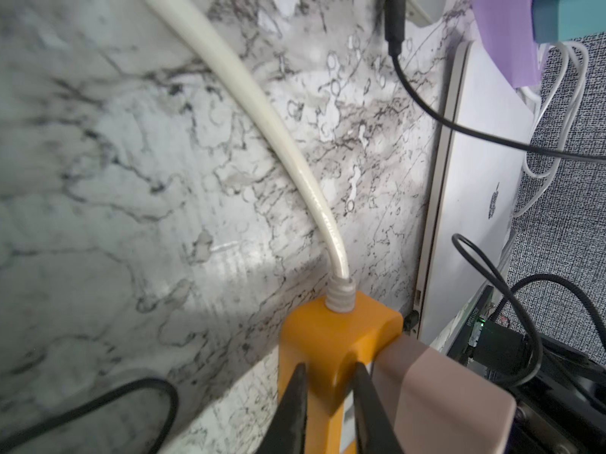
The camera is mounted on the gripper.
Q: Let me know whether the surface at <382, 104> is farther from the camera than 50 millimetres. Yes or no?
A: yes
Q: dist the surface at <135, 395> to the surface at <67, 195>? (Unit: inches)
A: 1.9 inches
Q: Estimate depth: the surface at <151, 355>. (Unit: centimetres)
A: 6.7 centimetres
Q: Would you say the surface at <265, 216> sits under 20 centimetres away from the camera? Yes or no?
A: yes
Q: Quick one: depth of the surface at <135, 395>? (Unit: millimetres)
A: 66 millimetres
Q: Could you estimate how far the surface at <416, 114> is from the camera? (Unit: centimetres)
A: 12.5 centimetres
